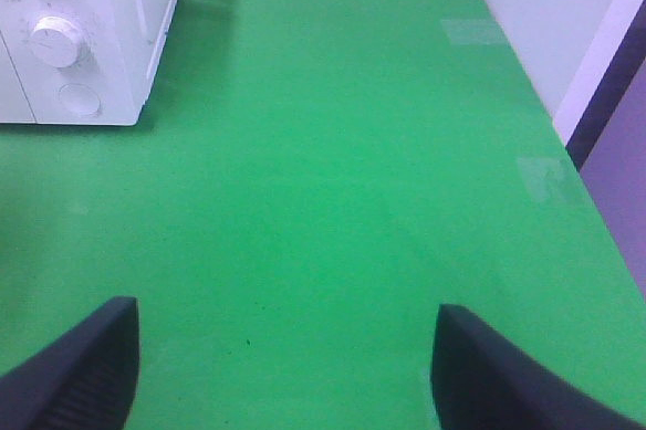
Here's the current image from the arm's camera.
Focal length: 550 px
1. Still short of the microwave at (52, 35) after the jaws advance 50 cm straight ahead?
nope
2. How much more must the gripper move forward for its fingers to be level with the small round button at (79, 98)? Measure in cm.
38.8
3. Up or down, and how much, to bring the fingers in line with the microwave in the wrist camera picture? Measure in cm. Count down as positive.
-3.5
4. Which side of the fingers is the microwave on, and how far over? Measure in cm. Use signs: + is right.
-17.7
